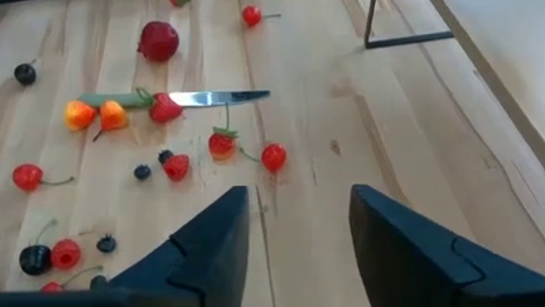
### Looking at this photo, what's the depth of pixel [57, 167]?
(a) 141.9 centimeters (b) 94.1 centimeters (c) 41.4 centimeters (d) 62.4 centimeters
(c)

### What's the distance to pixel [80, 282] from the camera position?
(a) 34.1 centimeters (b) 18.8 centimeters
(a)

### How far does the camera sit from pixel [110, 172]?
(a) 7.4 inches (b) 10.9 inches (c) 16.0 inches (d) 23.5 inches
(c)

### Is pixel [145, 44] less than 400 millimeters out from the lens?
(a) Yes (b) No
(b)

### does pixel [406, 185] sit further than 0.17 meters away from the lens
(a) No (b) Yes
(b)

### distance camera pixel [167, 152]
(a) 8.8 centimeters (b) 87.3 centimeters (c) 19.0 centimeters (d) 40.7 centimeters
(d)

